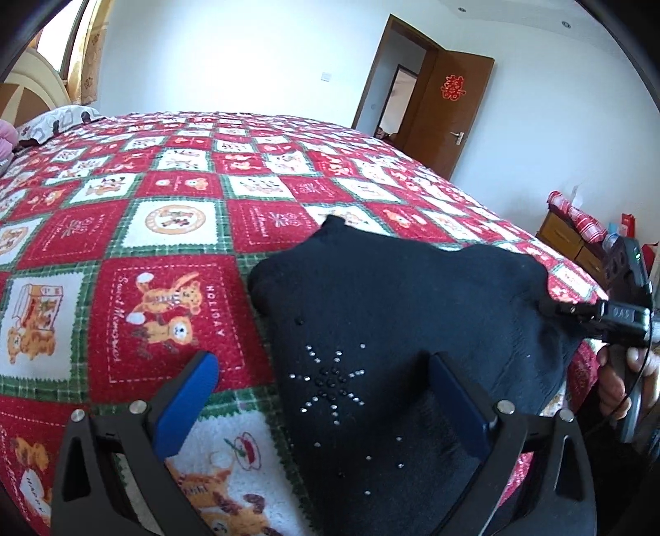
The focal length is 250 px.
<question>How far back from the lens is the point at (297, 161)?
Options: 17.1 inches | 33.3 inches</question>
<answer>17.1 inches</answer>
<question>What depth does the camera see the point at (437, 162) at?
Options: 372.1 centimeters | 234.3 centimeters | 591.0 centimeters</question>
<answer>234.3 centimeters</answer>
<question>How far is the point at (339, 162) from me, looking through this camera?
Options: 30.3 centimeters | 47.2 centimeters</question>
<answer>47.2 centimeters</answer>
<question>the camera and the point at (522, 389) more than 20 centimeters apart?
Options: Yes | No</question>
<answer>No</answer>
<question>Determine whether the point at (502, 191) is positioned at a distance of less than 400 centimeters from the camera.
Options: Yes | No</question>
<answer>Yes</answer>
